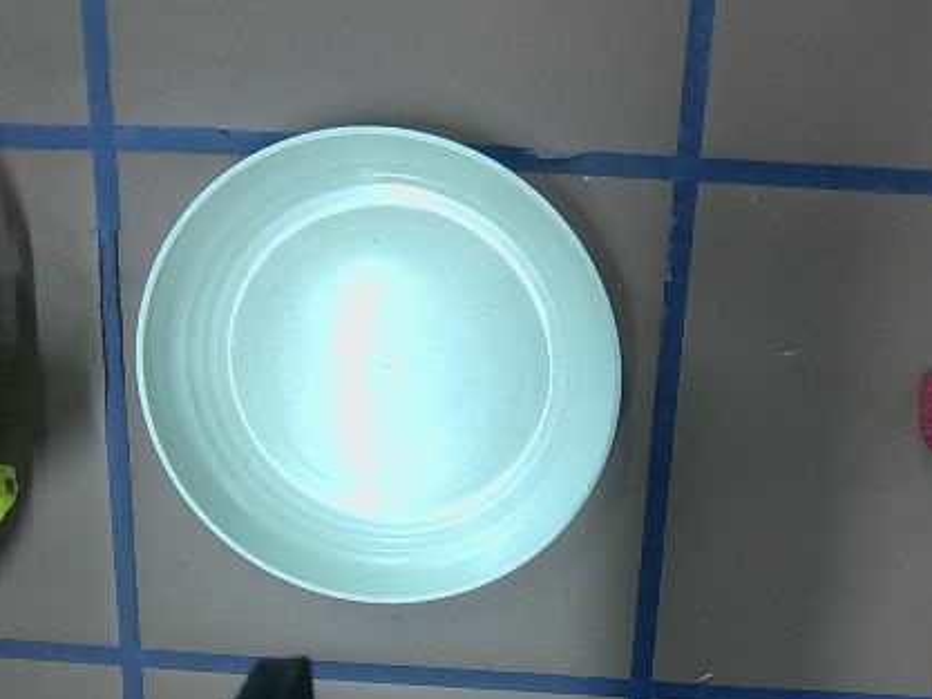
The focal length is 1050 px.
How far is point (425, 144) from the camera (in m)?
0.394
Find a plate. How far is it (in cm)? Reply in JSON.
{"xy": [378, 338], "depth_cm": 43.4}
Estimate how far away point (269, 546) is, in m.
0.441
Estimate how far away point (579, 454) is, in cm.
43.4
